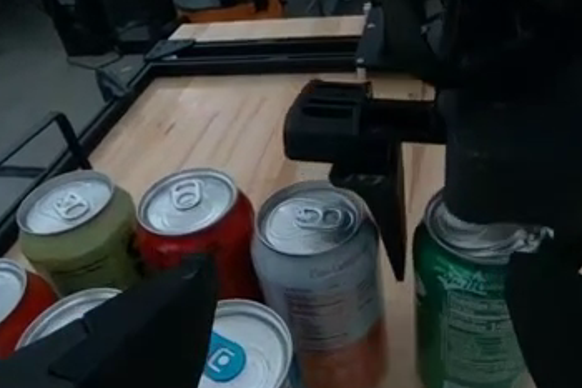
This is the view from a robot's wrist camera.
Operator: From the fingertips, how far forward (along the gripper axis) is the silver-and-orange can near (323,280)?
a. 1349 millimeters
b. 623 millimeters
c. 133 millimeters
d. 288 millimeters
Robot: c.
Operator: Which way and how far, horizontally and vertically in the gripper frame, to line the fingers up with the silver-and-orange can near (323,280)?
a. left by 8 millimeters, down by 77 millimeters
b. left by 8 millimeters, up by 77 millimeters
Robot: a.
